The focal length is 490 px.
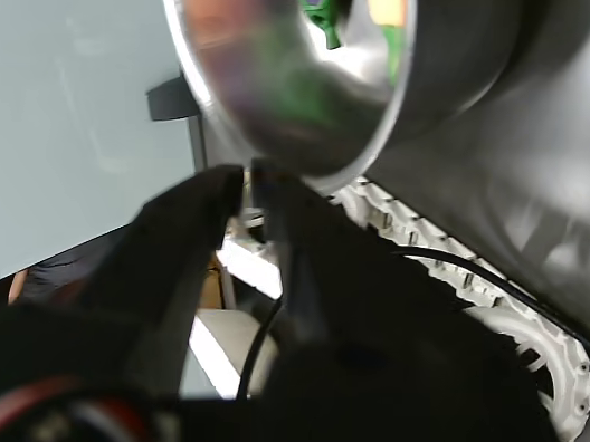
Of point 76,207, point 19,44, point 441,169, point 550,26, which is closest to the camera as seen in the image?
point 550,26

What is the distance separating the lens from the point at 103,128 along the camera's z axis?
1.719 ft

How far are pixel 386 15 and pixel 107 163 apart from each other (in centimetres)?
43.9

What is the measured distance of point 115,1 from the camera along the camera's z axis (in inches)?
17.58

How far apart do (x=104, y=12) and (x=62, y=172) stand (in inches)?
7.78

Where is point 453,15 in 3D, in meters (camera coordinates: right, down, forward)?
(0.054, -0.069, 0.143)

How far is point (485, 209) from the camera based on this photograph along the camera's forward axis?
0.874ft

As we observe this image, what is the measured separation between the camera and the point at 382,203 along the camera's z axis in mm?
332

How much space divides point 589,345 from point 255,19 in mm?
294

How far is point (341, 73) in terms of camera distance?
29.9 cm

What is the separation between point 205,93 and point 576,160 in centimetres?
22.3

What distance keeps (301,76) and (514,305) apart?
197 mm

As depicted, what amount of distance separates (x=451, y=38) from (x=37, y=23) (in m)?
0.436

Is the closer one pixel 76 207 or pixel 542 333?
pixel 542 333

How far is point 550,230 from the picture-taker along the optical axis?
0.752 feet

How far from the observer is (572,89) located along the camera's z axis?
18.6 centimetres

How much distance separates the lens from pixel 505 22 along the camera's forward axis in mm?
172

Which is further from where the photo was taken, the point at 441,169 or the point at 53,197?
the point at 53,197

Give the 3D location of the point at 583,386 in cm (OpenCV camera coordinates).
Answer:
(15.5, 8.9, 20.3)

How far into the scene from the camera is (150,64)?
512mm

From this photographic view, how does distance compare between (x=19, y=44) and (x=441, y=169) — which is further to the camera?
(x=19, y=44)

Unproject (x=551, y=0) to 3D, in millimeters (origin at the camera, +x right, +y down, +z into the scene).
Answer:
(119, -100, 173)

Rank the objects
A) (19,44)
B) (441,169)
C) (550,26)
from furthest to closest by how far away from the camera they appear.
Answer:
(19,44)
(441,169)
(550,26)
